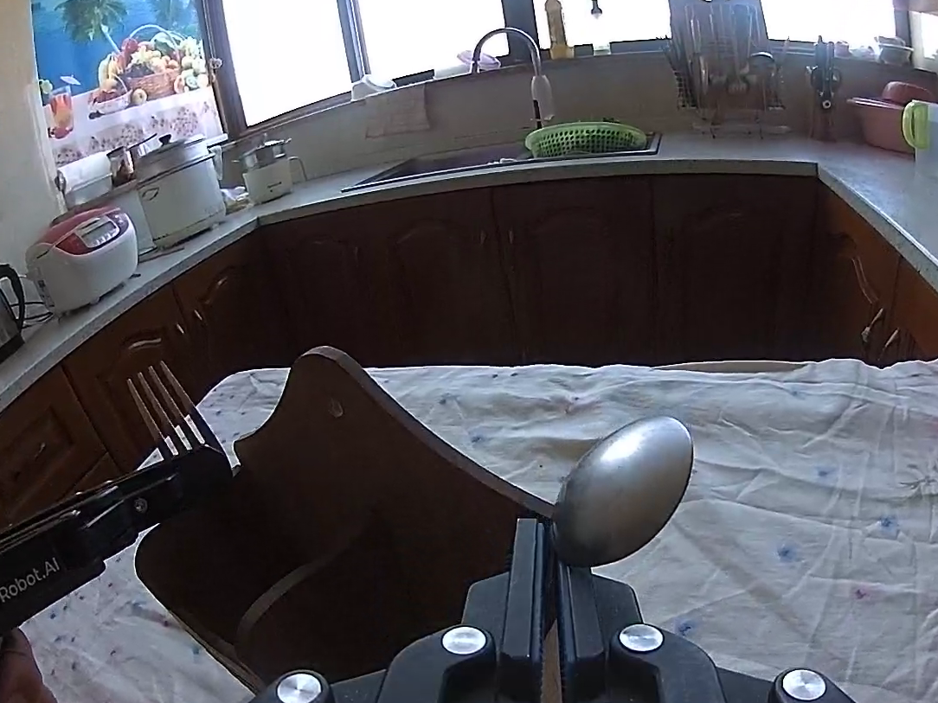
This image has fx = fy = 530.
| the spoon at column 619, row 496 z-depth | 10.5 cm |
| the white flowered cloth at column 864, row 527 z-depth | 26.8 cm |
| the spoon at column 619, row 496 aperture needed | 2.3 cm |
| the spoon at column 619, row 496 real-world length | 3.9 cm |
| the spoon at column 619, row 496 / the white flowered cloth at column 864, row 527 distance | 24.8 cm |
